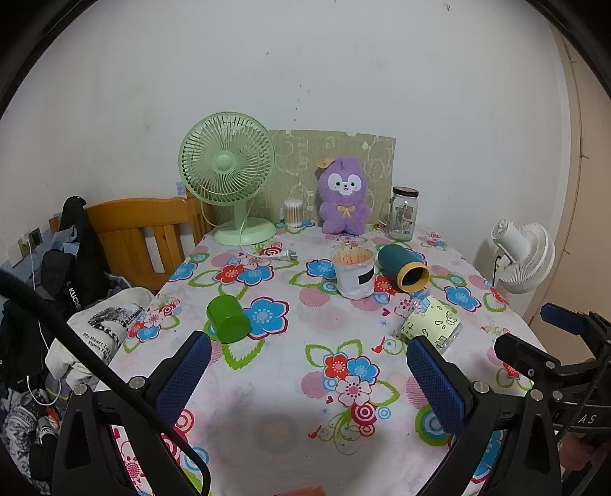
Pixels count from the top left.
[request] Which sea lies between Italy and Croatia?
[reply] The Adriatic Sea lies between Italy and Croatia.
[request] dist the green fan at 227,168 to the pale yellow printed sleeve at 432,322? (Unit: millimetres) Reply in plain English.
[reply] Straight-line distance, the green fan at 227,168 to the pale yellow printed sleeve at 432,322: 460 mm.
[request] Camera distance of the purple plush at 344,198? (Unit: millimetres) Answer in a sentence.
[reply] The purple plush at 344,198 is at a depth of 602 mm.
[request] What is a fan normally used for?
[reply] Moving air to cool people
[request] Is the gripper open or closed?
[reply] It is open.
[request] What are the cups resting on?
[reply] They are on a table covered with a floral cloth.
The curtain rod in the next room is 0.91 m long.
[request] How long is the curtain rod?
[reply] 0.91 m
